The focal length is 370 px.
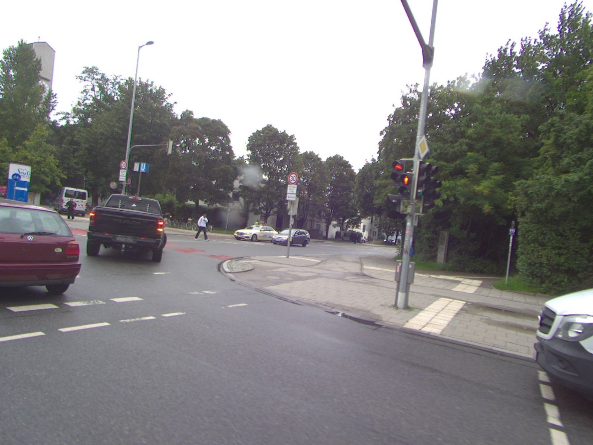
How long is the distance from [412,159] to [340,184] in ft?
161

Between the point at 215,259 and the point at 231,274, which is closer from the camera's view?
the point at 231,274

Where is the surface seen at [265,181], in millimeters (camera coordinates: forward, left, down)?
(45919, 3775, -4945)

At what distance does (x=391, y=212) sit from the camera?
2567cm

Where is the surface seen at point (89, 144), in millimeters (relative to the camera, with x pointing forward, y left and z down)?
(40599, 22262, -8078)

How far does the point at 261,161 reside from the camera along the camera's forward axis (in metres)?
42.9

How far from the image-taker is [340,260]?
66.4 ft

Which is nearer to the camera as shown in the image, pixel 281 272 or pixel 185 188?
pixel 281 272

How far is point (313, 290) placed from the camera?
9.57 m

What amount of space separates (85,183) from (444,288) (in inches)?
2035

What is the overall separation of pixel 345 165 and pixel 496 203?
139 ft

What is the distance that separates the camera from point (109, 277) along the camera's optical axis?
814cm

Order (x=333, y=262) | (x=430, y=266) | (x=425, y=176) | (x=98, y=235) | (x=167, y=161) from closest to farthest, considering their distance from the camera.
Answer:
1. (x=425, y=176)
2. (x=98, y=235)
3. (x=333, y=262)
4. (x=430, y=266)
5. (x=167, y=161)

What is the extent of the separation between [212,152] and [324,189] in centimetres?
1850

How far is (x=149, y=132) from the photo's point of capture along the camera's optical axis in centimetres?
4031

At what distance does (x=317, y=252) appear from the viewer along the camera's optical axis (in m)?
26.2

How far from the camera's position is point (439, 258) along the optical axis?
65.9 feet

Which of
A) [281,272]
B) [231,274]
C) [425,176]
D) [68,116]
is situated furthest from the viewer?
[68,116]

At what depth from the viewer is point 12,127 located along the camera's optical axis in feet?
169

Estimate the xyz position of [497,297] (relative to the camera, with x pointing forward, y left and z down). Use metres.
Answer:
(11.37, -6.42, 2.30)

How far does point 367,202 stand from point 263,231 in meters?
10.1

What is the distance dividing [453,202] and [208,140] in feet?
90.7

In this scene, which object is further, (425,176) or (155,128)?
(155,128)
